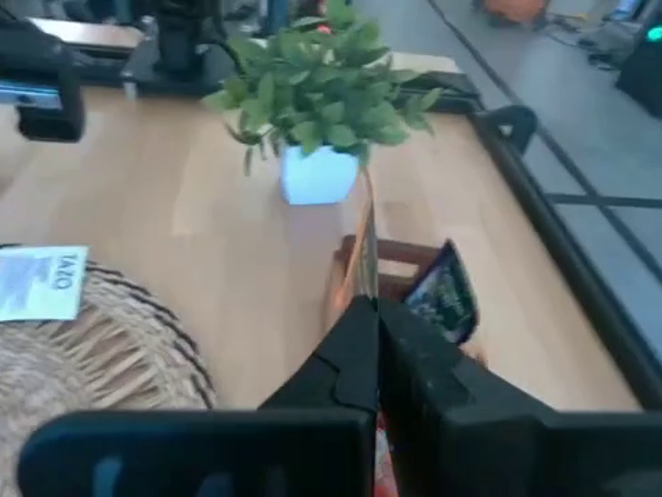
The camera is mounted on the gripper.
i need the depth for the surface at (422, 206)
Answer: 17.2 inches
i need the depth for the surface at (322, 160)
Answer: 14.7 inches
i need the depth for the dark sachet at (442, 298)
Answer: 10.4 inches
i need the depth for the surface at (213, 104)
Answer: 14.1 inches
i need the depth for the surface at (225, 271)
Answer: 13.5 inches
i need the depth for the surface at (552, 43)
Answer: 142.4 inches
